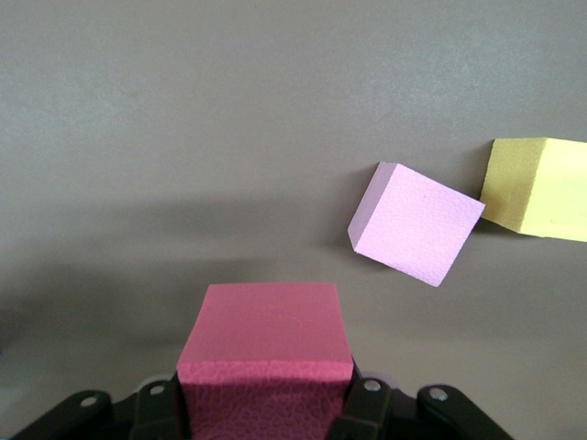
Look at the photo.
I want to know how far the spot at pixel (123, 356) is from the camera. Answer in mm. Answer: That's 321 mm.
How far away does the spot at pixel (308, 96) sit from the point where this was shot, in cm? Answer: It's 26.5 cm away.
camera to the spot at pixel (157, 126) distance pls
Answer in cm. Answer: I'd estimate 27.7 cm.
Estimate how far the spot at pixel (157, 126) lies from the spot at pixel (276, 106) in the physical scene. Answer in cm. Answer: Roughly 9.5 cm in a straight line.
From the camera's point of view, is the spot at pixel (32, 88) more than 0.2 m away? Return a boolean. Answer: True
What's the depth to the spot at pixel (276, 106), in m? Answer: I'd estimate 0.268 m.
